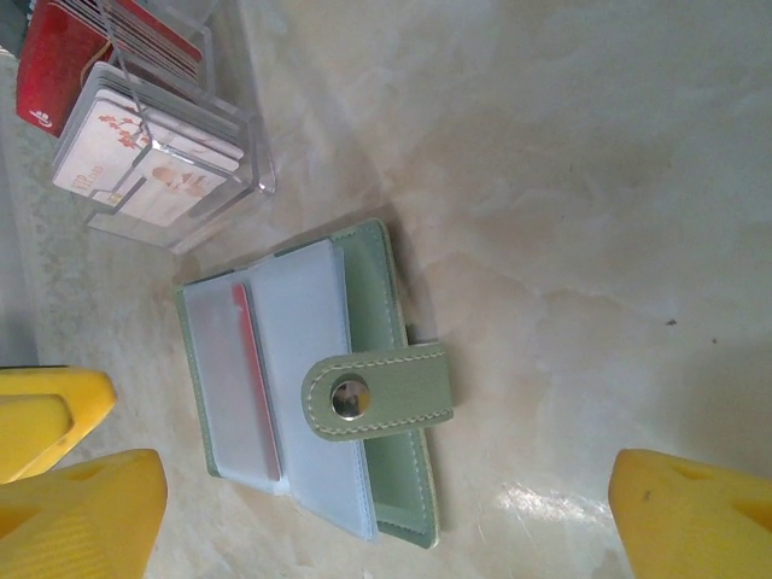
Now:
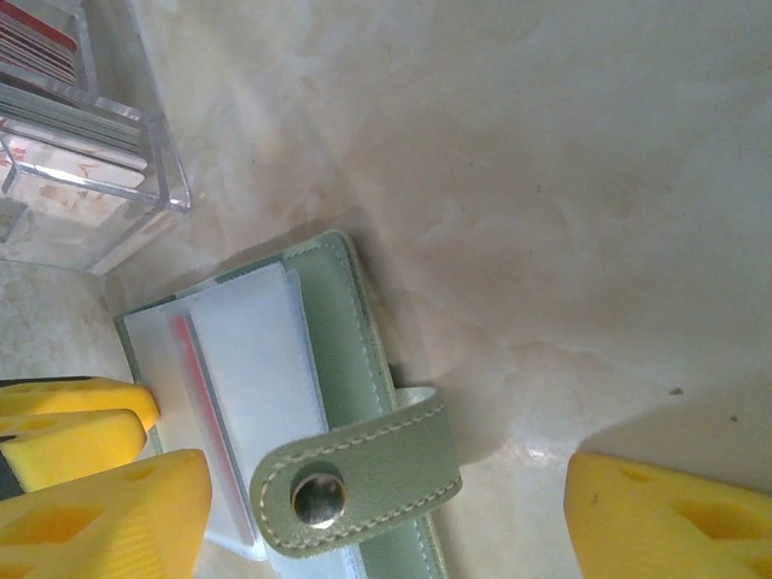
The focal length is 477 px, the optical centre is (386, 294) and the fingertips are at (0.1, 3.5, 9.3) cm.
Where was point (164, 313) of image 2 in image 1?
[225, 282]
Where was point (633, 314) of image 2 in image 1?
[640, 262]
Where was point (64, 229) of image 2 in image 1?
[162, 208]
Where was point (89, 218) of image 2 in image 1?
[185, 200]
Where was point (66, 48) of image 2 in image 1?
[193, 58]
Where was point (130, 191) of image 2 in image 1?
[230, 173]
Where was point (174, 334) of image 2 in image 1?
[231, 301]
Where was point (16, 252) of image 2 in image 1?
[117, 226]
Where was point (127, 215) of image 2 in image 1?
[218, 197]
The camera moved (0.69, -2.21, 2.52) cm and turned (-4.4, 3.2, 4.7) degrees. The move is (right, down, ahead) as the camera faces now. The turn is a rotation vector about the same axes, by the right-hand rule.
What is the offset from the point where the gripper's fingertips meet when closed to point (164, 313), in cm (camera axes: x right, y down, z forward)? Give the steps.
Match in image 1: (225, 282)
Lens distortion: small
Corrected for the turn = (225, 282) rotated by (4.4, -3.2, -4.7) degrees = (192, 259)
Disparity in y = 259 - 313 = -54 px
Pixels from centre = 259 - 294 = -35 px
Depth = (focal length × move down - pixels from centre × move ahead) / disparity = (477 × (-2.21) - (-35) × 2.52) / (-54) = (-1054.17 - (-88.2)) / (-54) = -965.97 / (-54) = 17.9 cm
Right of the camera = (x - centre x) × depth / focal length = (164 - 386) × 17.9 / 477 = -8.3 cm
Down from the camera = (y - centre y) × depth / focal length = (313 - 294) × 17.9 / 477 = 0.7 cm
Offset = (right, down, depth) - fingertips = (-8.3, 0.7, 17.9) - (0.1, 3.5, 9.3) = (-8.4, -2.8, 8.6) cm
Between the fingers? no
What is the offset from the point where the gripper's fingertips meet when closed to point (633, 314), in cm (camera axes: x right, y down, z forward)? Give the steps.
Match in image 1: (640, 262)
Lens distortion: small
Corrected for the turn = (640, 262) rotated by (4.4, -3.2, -4.7) degrees = (604, 207)
Disparity in y = 207 - 314 = -107 px
Pixels from centre = 207 - 294 = -87 px
Depth = (focal length × move down - pixels from centre × move ahead) / disparity = (477 × (-2.21) - (-87) × 2.52) / (-107) = (-1054.17 - (-219.24)) / (-107) = -834.93 / (-107) = 7.8 cm
Right of the camera = (x - centre x) × depth / focal length = (633 - 386) × 7.8 / 477 = 4.0 cm
Down from the camera = (y - centre y) × depth / focal length = (314 - 294) × 7.8 / 477 = 0.3 cm
Offset = (right, down, depth) - fingertips = (4.0, 0.3, 7.8) - (0.1, 3.5, 9.3) = (3.9, -3.2, -1.5) cm
Between the fingers? no
